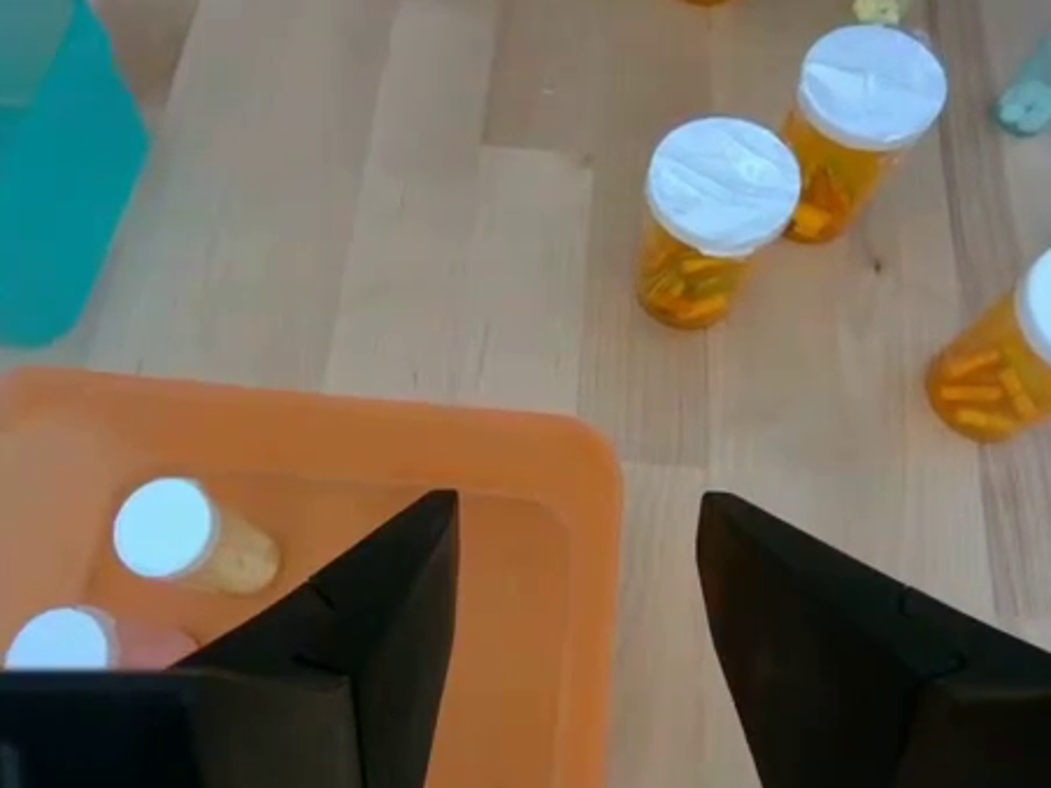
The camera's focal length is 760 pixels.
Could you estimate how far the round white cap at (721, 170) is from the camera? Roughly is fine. 9in
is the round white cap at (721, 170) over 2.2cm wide yes
